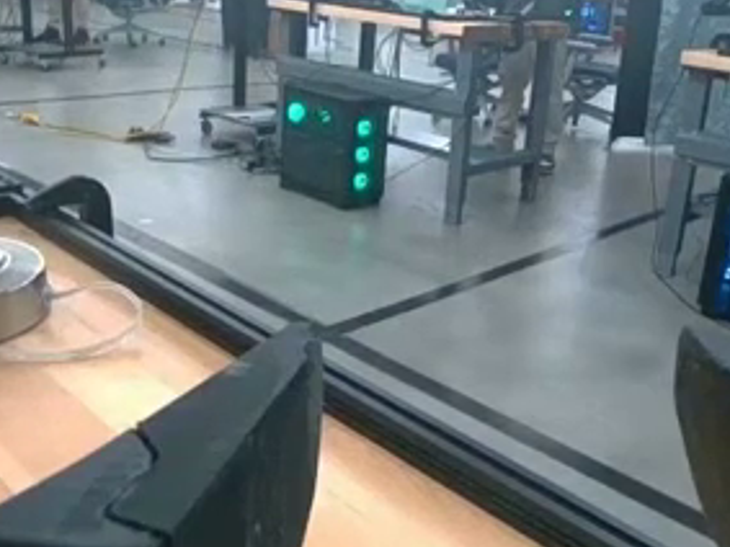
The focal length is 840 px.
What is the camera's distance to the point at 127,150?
14.644ft

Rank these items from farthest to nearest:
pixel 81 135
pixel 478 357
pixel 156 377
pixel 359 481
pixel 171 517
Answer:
pixel 81 135
pixel 478 357
pixel 156 377
pixel 359 481
pixel 171 517

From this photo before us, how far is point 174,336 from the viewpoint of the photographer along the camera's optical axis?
563mm

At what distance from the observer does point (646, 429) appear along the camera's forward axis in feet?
6.991

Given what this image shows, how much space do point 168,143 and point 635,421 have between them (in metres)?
3.139

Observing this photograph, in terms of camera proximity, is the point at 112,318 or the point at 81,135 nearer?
the point at 112,318

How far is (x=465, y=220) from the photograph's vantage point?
372.9cm

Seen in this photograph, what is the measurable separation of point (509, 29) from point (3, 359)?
119.67 inches

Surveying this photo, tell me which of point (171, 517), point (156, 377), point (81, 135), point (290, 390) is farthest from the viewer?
point (81, 135)

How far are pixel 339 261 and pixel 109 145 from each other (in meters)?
1.868

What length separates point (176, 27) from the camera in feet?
18.305

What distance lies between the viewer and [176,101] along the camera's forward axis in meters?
4.893

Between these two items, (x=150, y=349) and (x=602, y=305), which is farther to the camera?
(x=602, y=305)

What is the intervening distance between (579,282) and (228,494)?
3.107 metres

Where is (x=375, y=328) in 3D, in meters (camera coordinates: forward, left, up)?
(2.644, -0.036, -0.173)

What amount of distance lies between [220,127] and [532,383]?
274.2 centimetres

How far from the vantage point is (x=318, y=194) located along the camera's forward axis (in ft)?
12.827

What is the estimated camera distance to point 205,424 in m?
0.079

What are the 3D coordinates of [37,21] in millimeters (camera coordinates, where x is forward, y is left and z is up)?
(5423, 2103, 1622)

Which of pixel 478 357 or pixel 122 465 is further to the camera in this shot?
pixel 478 357

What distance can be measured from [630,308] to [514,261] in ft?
1.750

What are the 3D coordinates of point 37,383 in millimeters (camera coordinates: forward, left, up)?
(495, 188, -63)

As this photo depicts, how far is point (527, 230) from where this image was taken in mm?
3646
